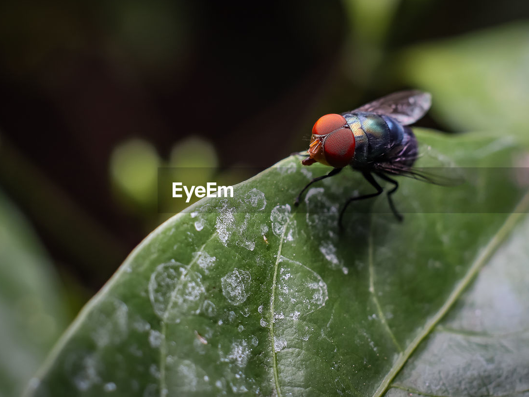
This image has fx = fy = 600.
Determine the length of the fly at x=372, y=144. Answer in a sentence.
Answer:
It's about 1.2 cm long.
